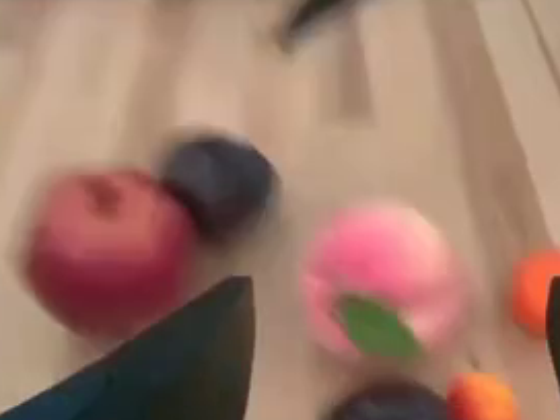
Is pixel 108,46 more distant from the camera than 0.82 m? Nope.
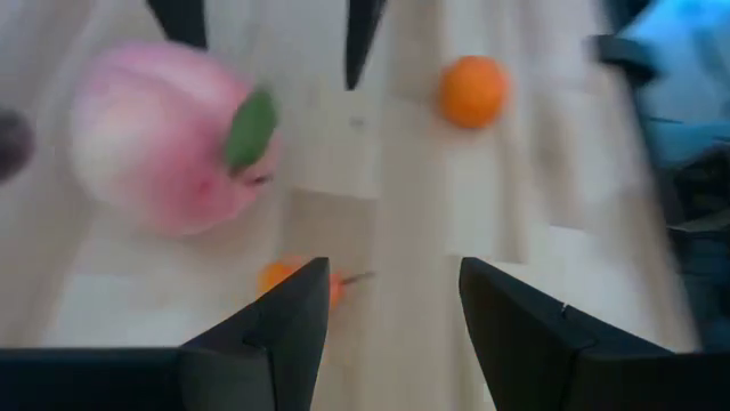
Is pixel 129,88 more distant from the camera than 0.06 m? Yep.
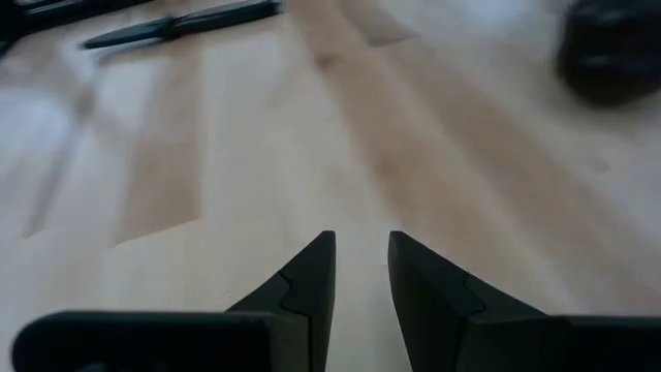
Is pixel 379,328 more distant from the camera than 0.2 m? Nope.
